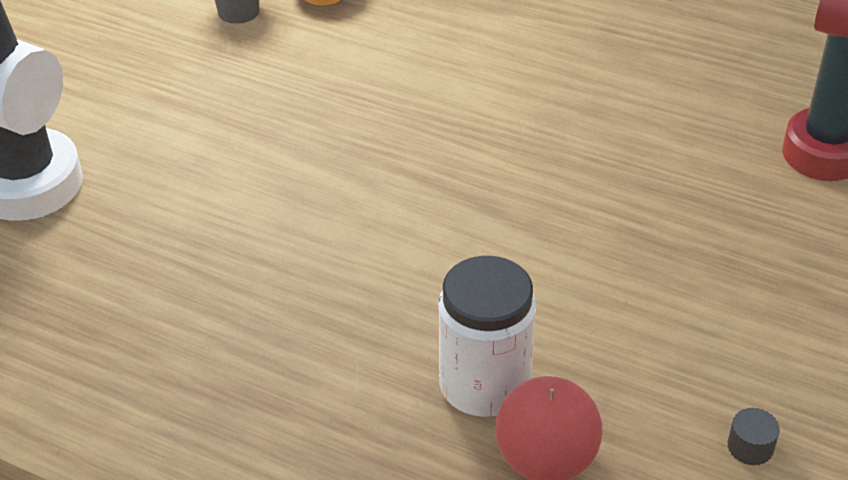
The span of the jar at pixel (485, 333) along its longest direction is 13.0 centimeters.
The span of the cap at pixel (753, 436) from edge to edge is 3.5 centimeters.
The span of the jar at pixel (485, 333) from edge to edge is 7.2 centimeters.
